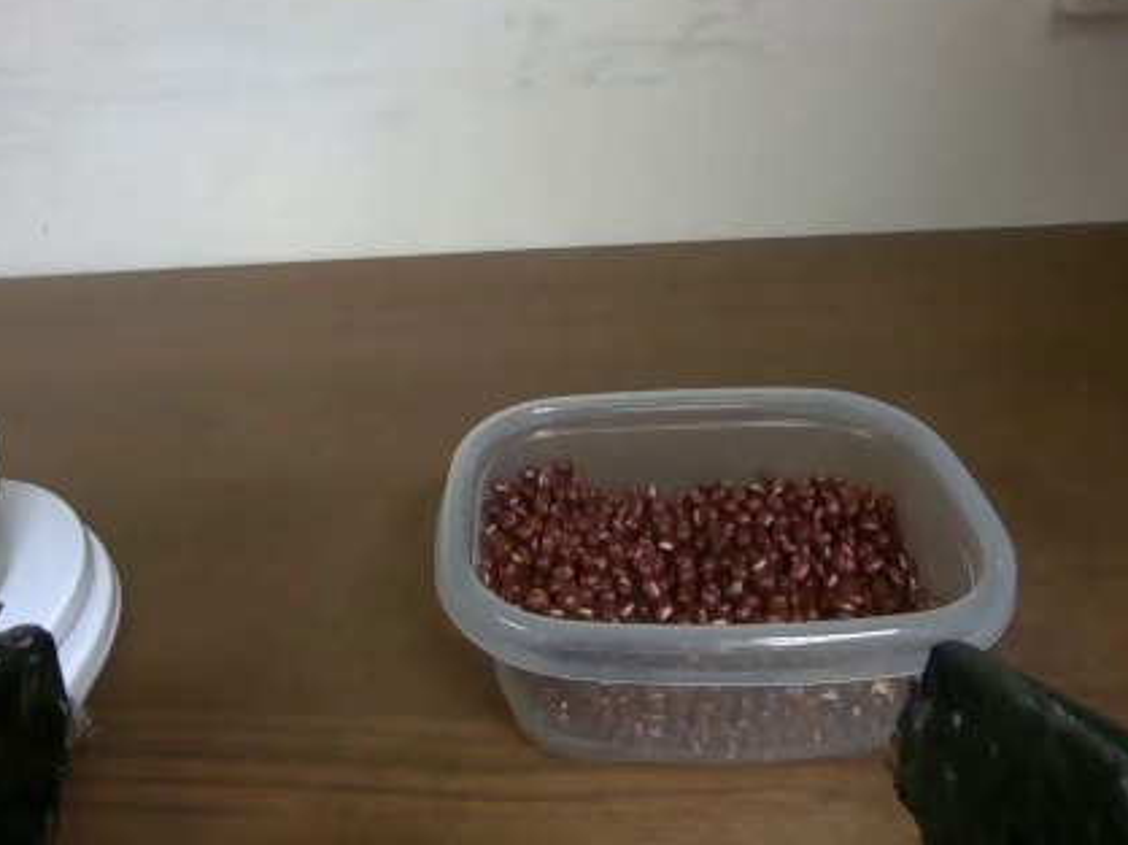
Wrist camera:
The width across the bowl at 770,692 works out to 15.7 cm.
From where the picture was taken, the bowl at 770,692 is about 23.4 cm away.
